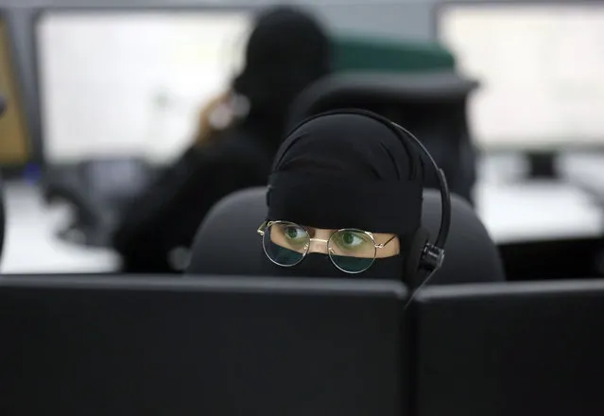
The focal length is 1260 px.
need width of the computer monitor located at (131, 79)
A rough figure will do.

53 centimetres.

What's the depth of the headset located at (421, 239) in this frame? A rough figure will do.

133 centimetres.

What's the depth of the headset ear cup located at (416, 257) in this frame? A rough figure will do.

131 centimetres.

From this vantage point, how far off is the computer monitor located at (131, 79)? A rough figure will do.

308 centimetres.

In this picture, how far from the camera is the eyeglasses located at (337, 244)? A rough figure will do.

130 centimetres.

